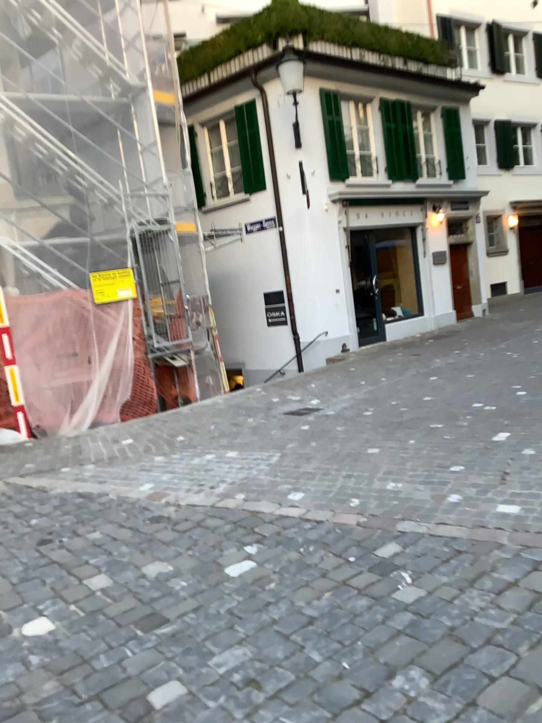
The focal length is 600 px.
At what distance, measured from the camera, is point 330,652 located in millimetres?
2295

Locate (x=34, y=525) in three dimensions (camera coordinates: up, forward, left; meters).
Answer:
(-1.22, 4.22, 1.67)

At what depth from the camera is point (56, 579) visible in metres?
3.31

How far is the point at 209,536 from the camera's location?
144 inches

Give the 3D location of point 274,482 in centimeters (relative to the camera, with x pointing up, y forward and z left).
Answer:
(-99, 455, -3)

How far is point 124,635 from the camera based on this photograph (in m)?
2.63

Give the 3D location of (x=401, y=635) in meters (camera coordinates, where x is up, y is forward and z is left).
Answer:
(-1.11, 2.35, -0.52)

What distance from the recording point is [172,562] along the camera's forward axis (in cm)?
335

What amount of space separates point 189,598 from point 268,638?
0.59 metres

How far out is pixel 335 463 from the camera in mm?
4809

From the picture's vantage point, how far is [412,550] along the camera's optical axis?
309 centimetres

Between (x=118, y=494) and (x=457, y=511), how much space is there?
8.60ft

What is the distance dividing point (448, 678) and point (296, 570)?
3.59 ft

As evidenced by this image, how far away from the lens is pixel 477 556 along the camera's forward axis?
2.92m

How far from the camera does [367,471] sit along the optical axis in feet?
14.7
